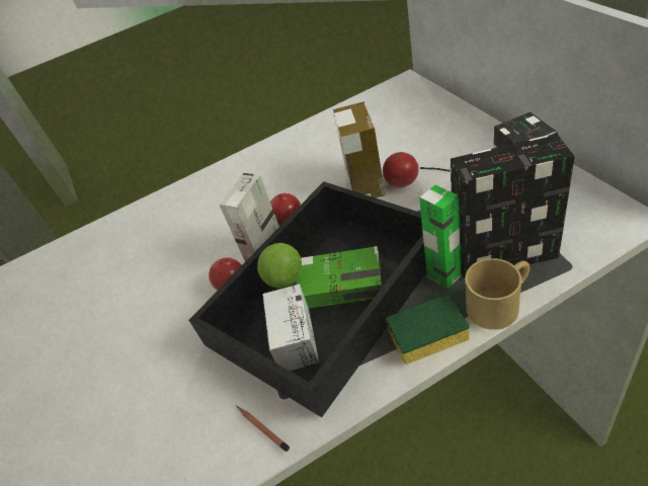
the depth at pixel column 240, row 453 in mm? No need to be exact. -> About 789 millimetres from the camera.
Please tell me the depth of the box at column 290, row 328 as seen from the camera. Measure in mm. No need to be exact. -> The depth is 838 millimetres.
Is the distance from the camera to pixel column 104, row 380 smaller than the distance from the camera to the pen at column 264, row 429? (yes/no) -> No
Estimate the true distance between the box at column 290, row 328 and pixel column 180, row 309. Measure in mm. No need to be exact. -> About 277 millimetres apart.
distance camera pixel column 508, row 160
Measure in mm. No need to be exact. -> Its depth is about 786 millimetres.
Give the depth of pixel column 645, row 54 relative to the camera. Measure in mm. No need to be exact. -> The depth is 836 millimetres.
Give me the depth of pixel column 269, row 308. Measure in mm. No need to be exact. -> Maybe 874 millimetres.
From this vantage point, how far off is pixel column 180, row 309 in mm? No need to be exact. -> Roughly 1011 millimetres from the viewpoint.
